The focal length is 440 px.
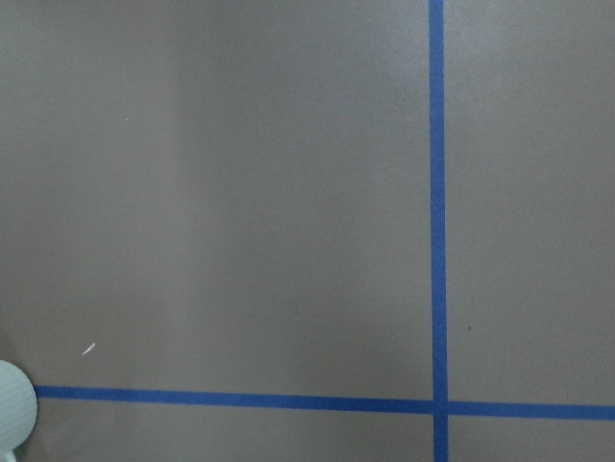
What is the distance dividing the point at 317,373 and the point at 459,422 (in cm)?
10.6

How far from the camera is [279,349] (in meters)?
0.34

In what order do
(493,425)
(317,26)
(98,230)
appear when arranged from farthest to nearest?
(98,230), (317,26), (493,425)

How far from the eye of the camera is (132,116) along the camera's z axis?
13.99 inches

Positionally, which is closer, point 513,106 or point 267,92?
point 513,106

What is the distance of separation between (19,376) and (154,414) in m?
0.12

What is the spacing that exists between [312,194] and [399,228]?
2.69 inches

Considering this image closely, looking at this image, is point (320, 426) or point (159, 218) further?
point (159, 218)

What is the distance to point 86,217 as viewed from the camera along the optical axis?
360 mm

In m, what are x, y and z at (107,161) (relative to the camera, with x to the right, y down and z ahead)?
(-0.162, -0.055, 0.358)

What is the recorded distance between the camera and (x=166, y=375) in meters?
0.35

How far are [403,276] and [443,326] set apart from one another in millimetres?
45

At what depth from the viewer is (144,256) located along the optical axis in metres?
0.35

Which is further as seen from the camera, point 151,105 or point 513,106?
point 151,105

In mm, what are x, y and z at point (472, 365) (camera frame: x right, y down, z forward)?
(116, 96, 314)

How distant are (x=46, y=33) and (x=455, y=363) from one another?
16.39 inches

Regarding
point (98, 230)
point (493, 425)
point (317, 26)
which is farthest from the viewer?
point (98, 230)

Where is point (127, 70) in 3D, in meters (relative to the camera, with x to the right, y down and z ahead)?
(-0.146, -0.127, 0.357)

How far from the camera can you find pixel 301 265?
33.4 centimetres

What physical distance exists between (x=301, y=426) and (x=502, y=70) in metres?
0.30

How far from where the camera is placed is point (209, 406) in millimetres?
342

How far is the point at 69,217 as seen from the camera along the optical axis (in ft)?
1.19

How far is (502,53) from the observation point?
0.31 m
